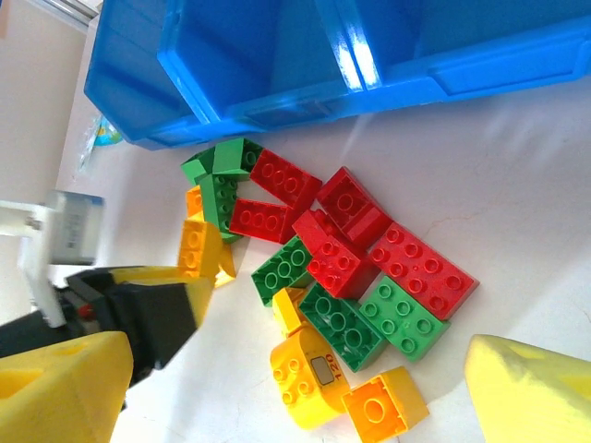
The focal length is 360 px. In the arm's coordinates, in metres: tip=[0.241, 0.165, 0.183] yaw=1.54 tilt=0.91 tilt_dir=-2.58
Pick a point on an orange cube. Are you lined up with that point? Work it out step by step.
Orange cube: pixel (383, 406)
Where the gripper would land if lowered vertically: (457, 330)
Offset right in the image ≈ -0.035 m
Offset up in the image ≈ -0.042 m
Image right, in the arm's axes = (cos(yaw), sin(yaw)) = (cos(1.54), sin(1.54)) = (0.031, 1.000)
Image up, in the arm's axes = (-sin(yaw), cos(yaw)) = (-1.000, 0.031)
Move = offset right × image right + offset up × image up = -0.035 × (0.031, 1.000) + (-0.042) × (-1.000, 0.031) = (0.041, -0.036) m
Goal = tip + move = (0.241, 0.165) + (0.041, -0.036) = (0.282, 0.129) m
Distance to move = √(0.041² + (-0.036)²) = 0.055 m
Lined up (within 0.02 m)? 0.055 ≥ 0.02, so no
